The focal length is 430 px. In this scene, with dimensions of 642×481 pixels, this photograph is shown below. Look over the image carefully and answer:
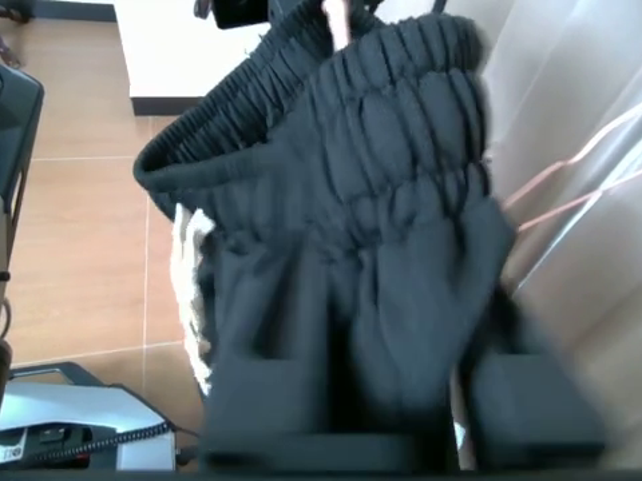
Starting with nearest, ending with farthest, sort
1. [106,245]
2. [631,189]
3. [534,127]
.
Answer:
1. [631,189]
2. [534,127]
3. [106,245]

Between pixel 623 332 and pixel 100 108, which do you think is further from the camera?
pixel 100 108

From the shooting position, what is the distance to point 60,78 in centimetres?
190.4

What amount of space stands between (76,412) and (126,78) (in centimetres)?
158.6

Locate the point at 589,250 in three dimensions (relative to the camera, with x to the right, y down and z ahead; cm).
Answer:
(43.9, 1.7, 67.7)

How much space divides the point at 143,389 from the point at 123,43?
4.153 ft

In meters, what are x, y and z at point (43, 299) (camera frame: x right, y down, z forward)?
(-0.792, 0.171, 1.265)

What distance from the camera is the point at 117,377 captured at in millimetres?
1167

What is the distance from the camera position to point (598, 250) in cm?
66.1

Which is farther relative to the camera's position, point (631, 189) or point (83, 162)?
point (83, 162)

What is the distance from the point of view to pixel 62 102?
180.9 centimetres

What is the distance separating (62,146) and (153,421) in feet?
4.060

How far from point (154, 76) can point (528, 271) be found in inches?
63.87

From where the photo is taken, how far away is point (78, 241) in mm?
1409

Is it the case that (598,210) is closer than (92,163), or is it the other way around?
(598,210)

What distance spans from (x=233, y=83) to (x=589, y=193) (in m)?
0.597

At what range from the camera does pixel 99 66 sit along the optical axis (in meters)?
2.000

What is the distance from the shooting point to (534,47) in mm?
693

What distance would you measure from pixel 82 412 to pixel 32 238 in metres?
0.757

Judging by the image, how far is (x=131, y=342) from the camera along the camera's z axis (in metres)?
1.234

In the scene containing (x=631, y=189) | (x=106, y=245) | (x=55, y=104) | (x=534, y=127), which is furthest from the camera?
(x=55, y=104)

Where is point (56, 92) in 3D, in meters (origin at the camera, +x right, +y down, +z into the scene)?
(-1.098, -0.616, 1.839)

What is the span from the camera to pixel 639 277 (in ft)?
1.974
